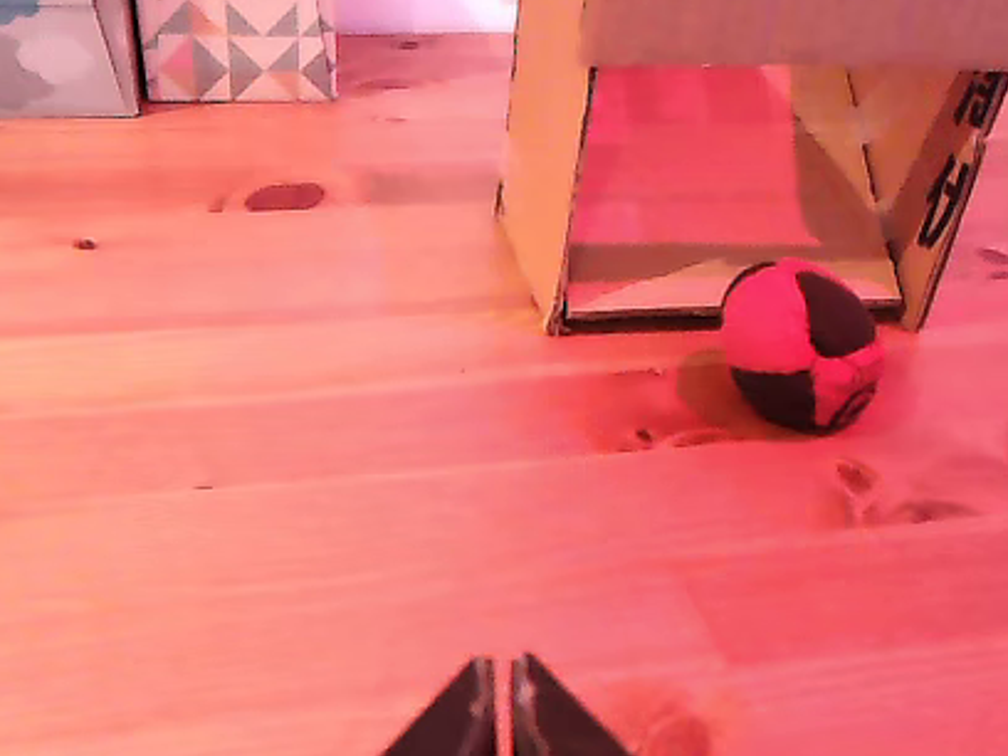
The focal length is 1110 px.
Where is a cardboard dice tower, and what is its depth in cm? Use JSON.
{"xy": [777, 38], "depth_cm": 37.0}
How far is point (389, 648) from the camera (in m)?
0.304
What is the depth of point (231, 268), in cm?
46.2
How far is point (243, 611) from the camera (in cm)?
31.2
